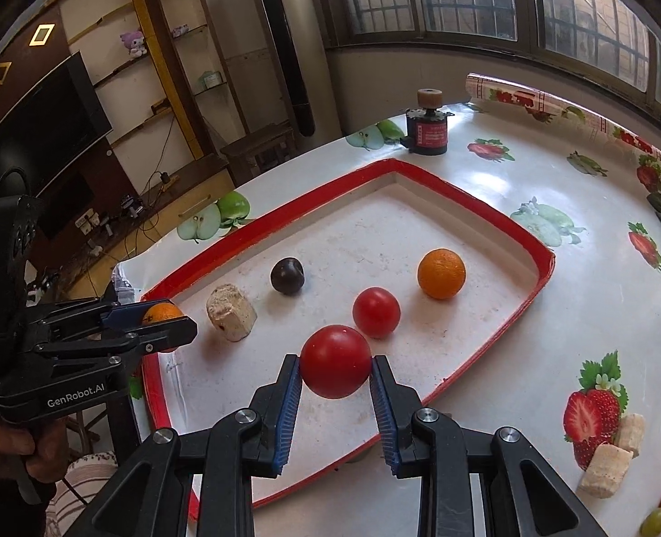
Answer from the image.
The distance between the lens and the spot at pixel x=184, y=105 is 146.1 cm.
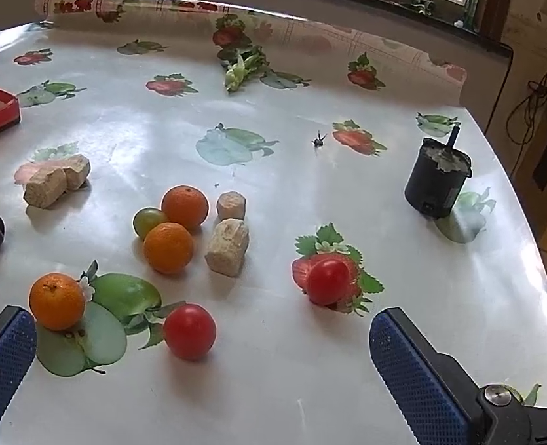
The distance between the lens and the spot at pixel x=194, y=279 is 27.8 cm.
